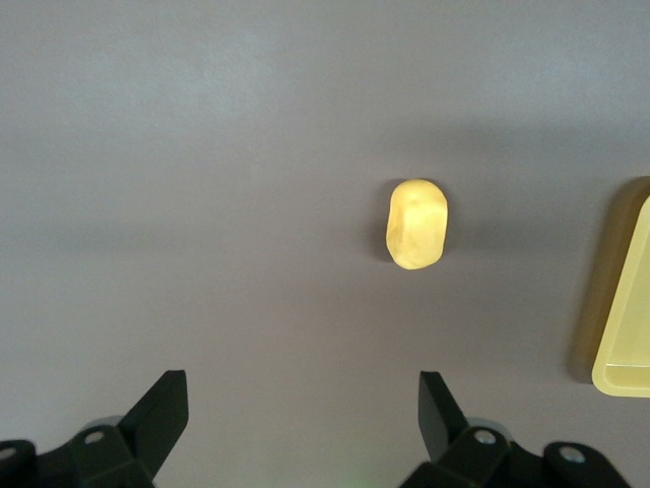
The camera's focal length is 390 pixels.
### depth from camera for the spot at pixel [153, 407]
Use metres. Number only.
0.125

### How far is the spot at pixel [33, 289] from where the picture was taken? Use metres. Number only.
0.454

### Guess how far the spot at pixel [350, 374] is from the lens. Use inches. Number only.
18.6

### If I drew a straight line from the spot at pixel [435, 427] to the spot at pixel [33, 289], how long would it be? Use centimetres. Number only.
50.1

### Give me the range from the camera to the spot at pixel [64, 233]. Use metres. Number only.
0.429

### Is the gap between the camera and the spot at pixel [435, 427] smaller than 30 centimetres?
Yes.

